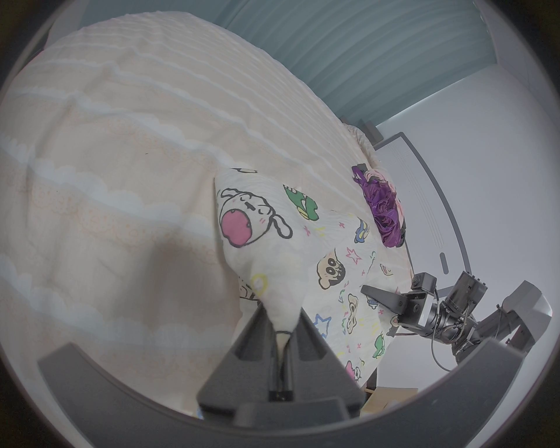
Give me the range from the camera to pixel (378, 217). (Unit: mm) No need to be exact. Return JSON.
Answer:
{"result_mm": 465}
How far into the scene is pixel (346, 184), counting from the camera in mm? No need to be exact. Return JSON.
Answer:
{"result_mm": 384}
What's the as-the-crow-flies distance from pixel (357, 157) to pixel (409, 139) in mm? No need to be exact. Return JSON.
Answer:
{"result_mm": 972}
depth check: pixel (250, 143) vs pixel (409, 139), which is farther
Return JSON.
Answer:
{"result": "pixel (409, 139)"}
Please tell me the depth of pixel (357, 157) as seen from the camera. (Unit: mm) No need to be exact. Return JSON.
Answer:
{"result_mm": 745}
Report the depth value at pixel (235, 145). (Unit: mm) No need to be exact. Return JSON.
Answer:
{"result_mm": 156}
